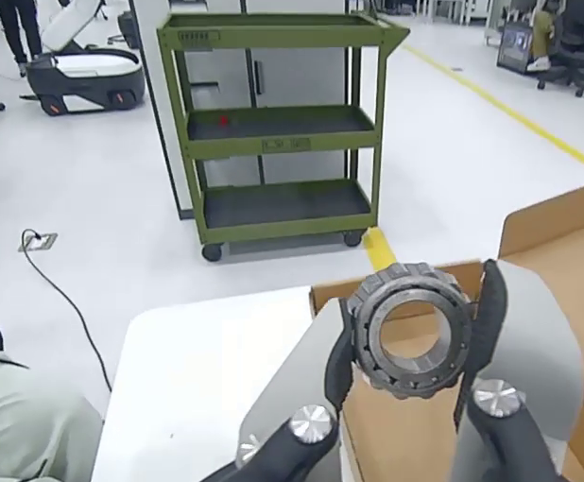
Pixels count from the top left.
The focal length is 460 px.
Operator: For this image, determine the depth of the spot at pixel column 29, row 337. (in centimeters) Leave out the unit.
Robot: 151.7
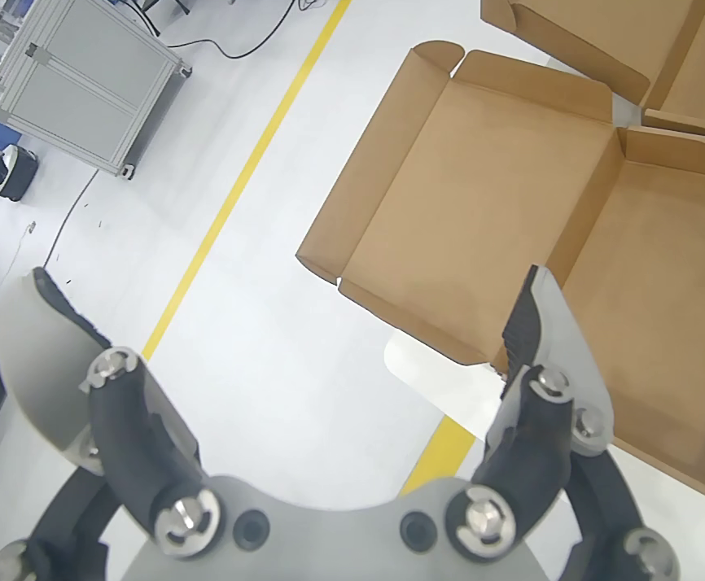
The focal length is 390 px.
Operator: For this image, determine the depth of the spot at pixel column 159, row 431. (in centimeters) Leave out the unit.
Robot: 7.9
